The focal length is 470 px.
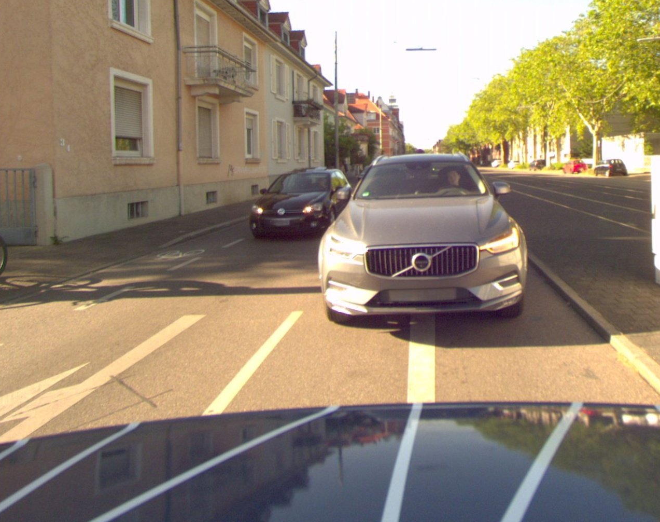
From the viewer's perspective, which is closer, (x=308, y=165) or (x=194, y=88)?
(x=194, y=88)

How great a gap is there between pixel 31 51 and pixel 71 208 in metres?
3.17

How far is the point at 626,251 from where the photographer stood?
7088 mm

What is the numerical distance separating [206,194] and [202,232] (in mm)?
4629

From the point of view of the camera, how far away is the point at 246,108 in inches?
771

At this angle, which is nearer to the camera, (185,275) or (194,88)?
(185,275)

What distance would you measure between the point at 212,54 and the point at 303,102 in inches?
484

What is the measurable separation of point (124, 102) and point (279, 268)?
7239 mm

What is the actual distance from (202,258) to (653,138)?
43398mm

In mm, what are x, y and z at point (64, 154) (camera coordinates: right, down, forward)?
(-5275, -2237, 10534)

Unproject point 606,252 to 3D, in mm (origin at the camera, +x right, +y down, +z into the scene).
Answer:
(4480, -75, 7100)

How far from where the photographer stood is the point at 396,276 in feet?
13.3

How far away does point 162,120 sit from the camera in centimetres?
1382

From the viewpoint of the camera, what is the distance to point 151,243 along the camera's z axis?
11.2 metres

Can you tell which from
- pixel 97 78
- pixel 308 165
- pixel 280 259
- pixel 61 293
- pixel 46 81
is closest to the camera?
pixel 61 293

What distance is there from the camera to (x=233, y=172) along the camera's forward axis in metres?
18.7

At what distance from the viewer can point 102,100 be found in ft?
37.4

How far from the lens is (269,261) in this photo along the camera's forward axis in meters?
8.91

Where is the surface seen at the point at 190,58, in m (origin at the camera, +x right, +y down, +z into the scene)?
(-4.34, -6.39, 15.03)

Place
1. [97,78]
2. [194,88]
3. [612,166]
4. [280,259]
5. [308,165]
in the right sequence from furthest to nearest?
[612,166] → [308,165] → [194,88] → [97,78] → [280,259]

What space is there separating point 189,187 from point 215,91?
310cm

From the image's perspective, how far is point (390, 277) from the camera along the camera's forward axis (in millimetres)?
3857

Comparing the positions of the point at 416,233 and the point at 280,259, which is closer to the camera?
the point at 416,233
